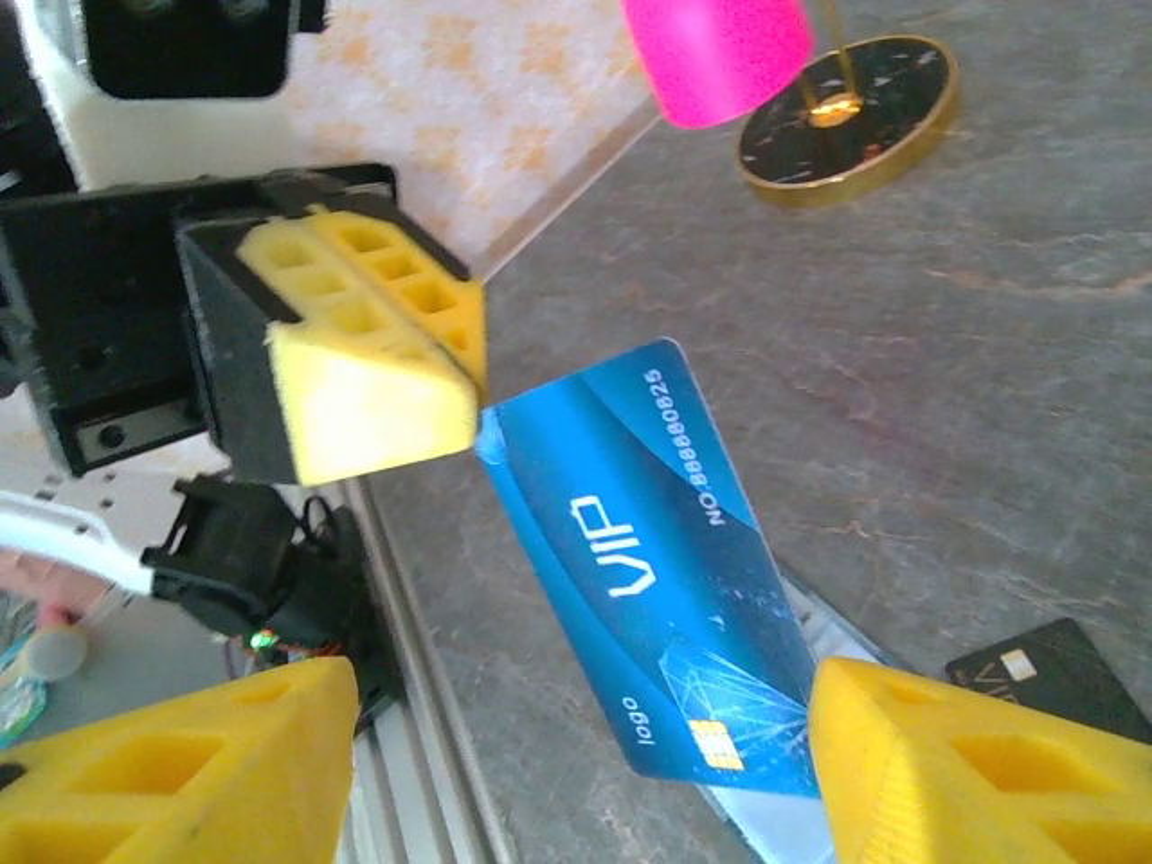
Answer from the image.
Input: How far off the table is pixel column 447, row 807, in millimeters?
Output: 0
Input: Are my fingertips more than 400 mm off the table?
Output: No
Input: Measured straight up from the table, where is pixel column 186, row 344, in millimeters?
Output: 285
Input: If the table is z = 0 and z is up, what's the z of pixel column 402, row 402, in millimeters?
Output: 268
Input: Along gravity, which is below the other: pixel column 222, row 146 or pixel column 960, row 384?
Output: pixel column 960, row 384
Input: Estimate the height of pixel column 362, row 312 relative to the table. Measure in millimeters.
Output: 278
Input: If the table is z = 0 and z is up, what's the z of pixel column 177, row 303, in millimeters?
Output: 293
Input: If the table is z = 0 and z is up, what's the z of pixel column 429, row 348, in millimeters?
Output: 269
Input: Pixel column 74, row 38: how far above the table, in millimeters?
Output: 337
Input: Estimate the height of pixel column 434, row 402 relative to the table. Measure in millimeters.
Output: 265
